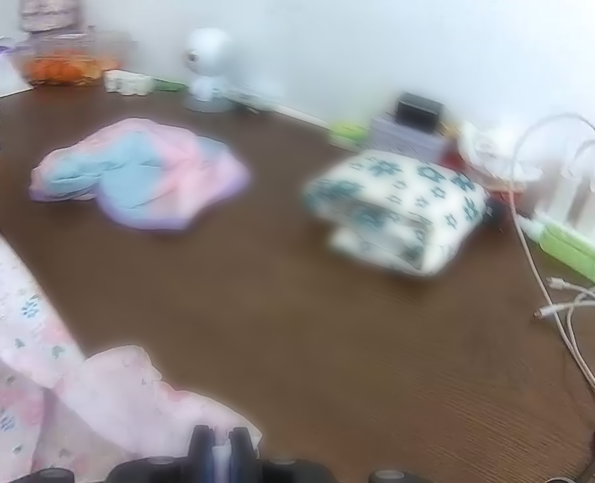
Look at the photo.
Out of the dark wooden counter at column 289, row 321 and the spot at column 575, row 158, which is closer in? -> dark wooden counter at column 289, row 321
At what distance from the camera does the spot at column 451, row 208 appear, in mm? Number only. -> 457
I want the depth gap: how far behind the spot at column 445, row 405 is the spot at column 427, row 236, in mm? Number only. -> 105
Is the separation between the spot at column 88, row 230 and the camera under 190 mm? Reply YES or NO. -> NO
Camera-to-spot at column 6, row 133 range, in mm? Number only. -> 635
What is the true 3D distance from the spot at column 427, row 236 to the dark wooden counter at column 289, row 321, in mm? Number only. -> 149
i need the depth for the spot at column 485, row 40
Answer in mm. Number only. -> 565
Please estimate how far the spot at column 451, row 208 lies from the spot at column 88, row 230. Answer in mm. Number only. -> 346
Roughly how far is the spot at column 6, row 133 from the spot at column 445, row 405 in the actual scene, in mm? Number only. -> 679
